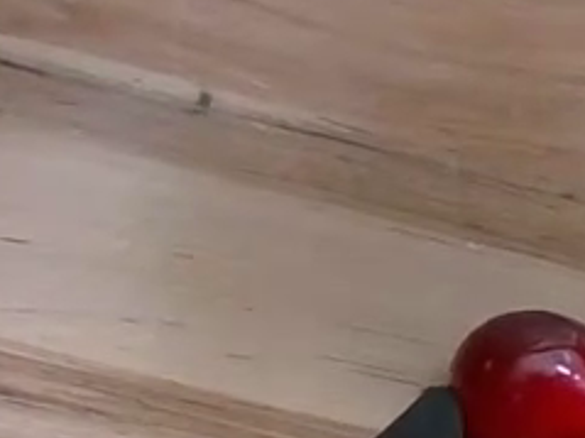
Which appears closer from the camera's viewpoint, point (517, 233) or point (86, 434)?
point (517, 233)

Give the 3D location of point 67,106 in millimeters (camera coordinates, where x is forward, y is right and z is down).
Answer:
(121, -30, -15)

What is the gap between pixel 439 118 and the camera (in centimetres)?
10.9

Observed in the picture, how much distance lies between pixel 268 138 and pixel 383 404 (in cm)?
4.3

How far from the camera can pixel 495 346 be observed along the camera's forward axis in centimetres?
9.5

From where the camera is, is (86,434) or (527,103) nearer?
(527,103)

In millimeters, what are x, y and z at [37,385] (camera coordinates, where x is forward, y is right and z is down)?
(132, -38, 26)

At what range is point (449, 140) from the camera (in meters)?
0.11

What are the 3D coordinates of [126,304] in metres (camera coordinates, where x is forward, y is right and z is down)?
(0.126, -0.024, 0.013)

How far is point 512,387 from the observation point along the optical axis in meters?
0.09

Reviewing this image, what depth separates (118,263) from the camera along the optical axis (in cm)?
12.5

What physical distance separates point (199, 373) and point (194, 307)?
0.01 metres

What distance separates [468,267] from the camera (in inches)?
4.42

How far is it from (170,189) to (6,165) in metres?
0.02

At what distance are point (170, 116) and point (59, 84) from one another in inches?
0.62

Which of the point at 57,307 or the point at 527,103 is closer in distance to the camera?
the point at 527,103

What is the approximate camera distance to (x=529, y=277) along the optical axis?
4.34 inches

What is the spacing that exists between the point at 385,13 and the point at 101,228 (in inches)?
2.02

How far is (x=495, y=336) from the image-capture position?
96 mm

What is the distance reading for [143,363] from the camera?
0.13 meters

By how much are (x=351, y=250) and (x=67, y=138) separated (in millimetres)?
43
